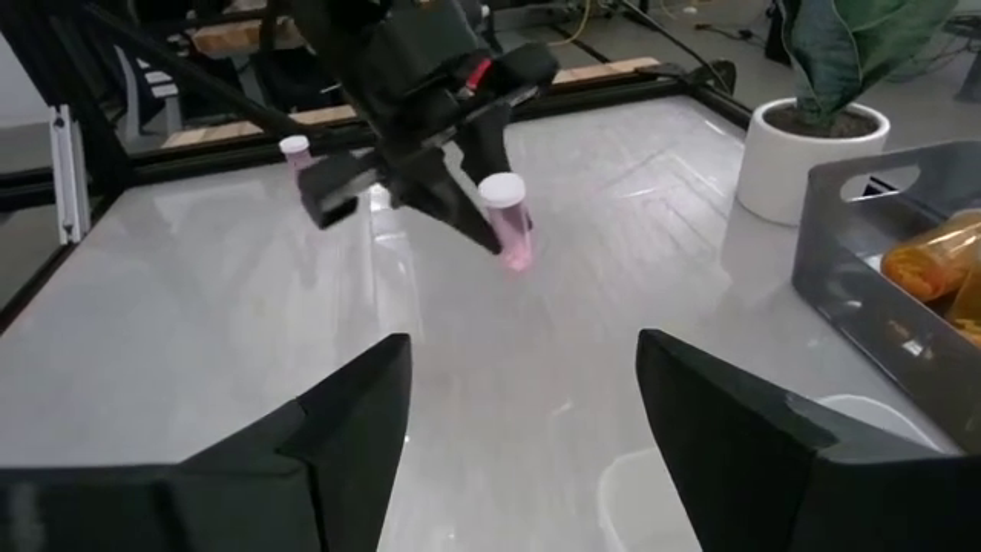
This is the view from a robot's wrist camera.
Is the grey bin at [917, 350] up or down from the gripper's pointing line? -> The gripper should go down.
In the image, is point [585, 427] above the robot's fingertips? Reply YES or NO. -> NO.
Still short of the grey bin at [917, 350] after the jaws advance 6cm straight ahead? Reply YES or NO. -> YES
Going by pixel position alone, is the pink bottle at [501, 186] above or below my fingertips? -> In the picture, the pink bottle at [501, 186] is above the fingertips.
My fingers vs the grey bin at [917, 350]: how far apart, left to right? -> 21.0cm right, more or less.
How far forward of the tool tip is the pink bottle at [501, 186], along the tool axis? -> Approx. 18.5cm.
